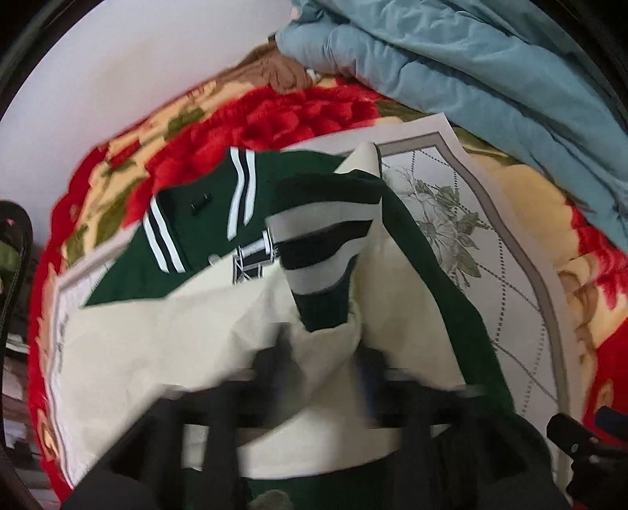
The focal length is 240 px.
Q: Can you estimate how far pixel <143, 108> is from pixel <132, 226> (inches)?
A: 27 inches
Q: For this photo, is pixel <132, 226> or pixel <143, 108> closer to the camera?
A: pixel <132, 226>
